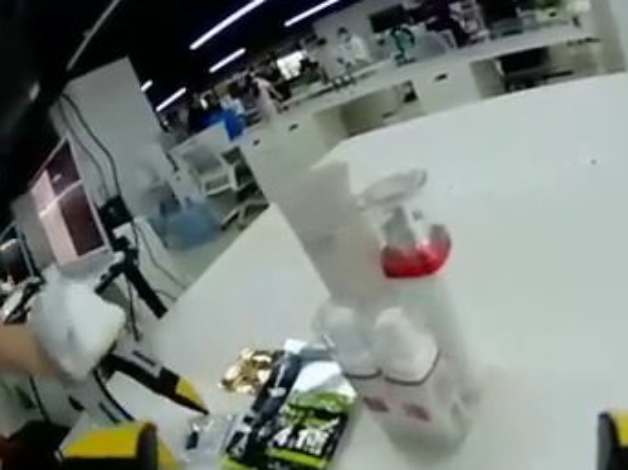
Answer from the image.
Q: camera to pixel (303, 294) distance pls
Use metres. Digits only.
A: 0.493
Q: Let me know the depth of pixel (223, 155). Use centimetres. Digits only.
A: 350.8
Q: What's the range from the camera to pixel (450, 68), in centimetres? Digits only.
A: 209.7
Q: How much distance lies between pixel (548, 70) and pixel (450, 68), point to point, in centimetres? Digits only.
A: 134.2
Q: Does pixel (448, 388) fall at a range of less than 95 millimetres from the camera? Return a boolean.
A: false
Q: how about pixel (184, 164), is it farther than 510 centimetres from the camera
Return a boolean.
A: false
